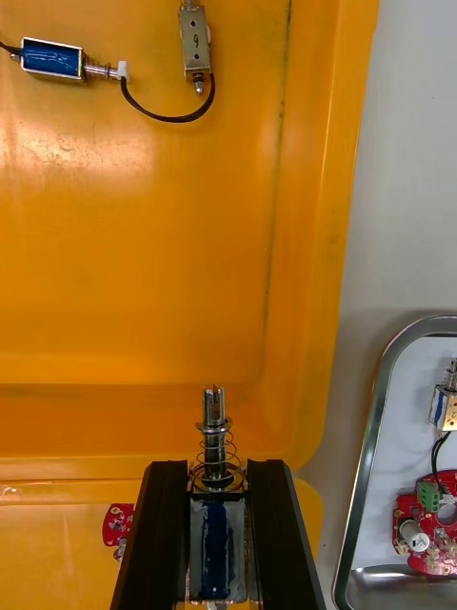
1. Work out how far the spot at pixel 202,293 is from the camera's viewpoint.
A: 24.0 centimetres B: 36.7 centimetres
A: 24.0 centimetres
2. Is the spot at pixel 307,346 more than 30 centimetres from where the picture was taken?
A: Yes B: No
B: No
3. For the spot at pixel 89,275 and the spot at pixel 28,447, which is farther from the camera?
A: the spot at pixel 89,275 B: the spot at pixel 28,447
A: the spot at pixel 89,275
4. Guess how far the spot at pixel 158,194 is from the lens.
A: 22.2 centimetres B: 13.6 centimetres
A: 22.2 centimetres
